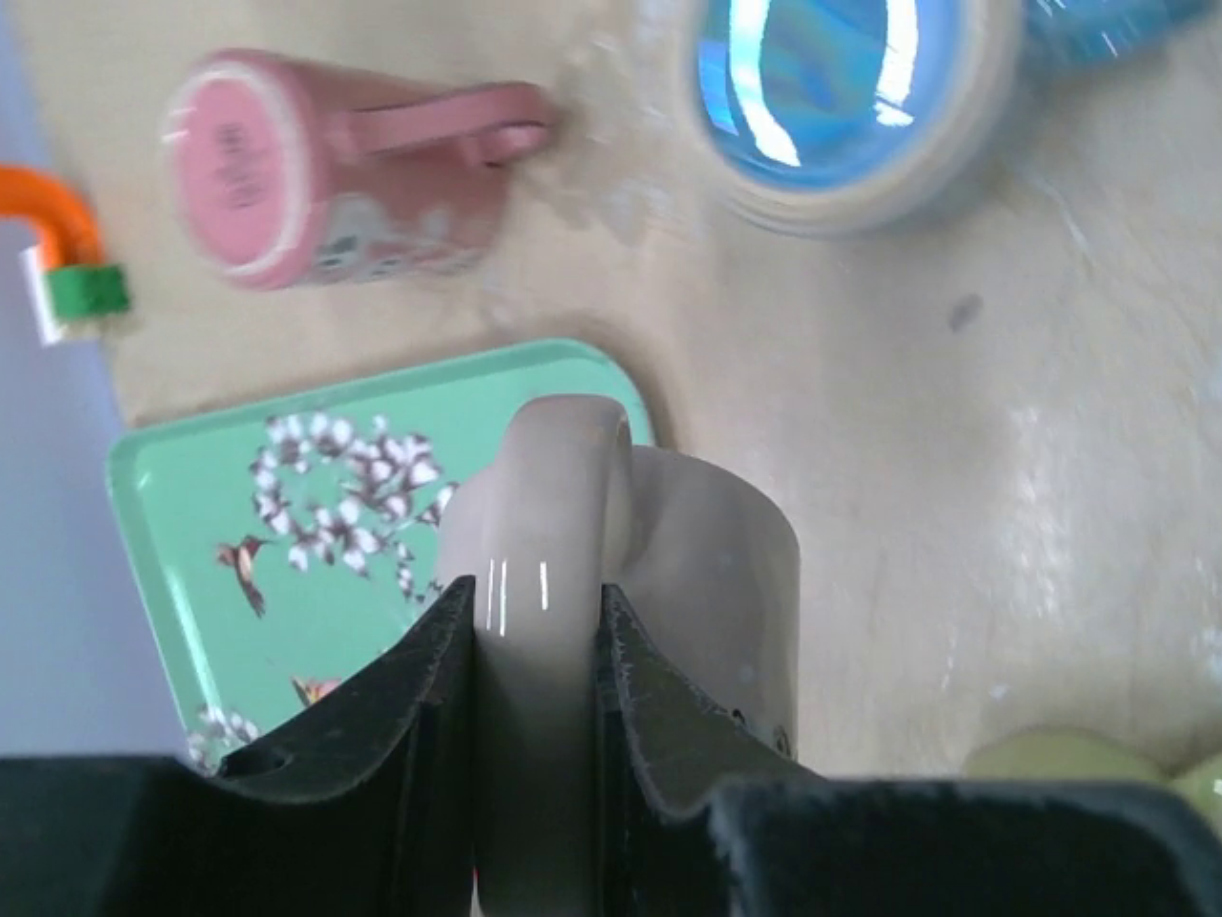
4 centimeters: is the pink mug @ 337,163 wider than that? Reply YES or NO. YES
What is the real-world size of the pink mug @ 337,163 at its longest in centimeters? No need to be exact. ~13 centimeters
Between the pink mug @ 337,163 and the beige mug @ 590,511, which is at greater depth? The pink mug
